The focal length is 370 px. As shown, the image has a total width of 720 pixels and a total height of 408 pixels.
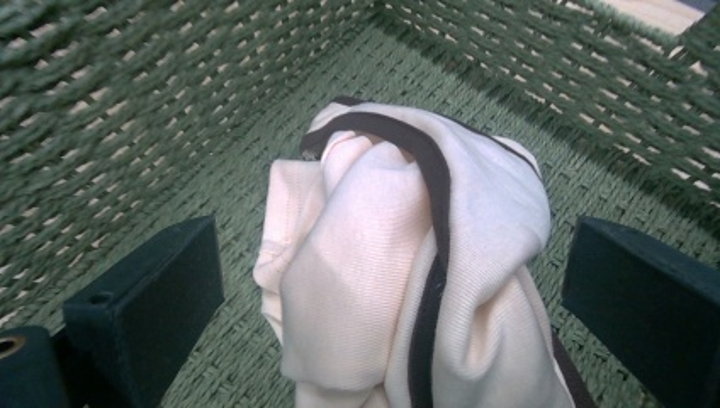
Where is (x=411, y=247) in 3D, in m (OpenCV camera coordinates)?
(0.015, 0.013, 0.107)

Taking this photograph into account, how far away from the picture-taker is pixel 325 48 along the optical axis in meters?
0.241

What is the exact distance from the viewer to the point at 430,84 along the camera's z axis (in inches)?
9.33

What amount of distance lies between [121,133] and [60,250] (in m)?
0.067

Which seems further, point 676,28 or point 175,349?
point 676,28

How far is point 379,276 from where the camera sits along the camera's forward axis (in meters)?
0.101

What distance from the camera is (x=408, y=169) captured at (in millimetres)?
124

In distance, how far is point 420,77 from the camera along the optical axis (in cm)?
23.9

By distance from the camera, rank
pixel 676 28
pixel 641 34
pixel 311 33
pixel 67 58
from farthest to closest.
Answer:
pixel 676 28, pixel 311 33, pixel 641 34, pixel 67 58

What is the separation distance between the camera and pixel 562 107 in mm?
219

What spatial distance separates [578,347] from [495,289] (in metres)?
0.124

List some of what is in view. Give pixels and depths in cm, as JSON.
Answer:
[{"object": "bunched cream garment", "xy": [406, 255], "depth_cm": 10.5}]

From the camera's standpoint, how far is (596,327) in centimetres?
8.1

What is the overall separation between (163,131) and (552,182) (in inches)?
8.17

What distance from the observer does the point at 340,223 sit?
0.111 metres

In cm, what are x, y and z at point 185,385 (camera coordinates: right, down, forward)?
(-7.9, 8.2, 16.7)

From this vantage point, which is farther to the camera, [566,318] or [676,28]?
[676,28]

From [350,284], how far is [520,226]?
0.161 ft
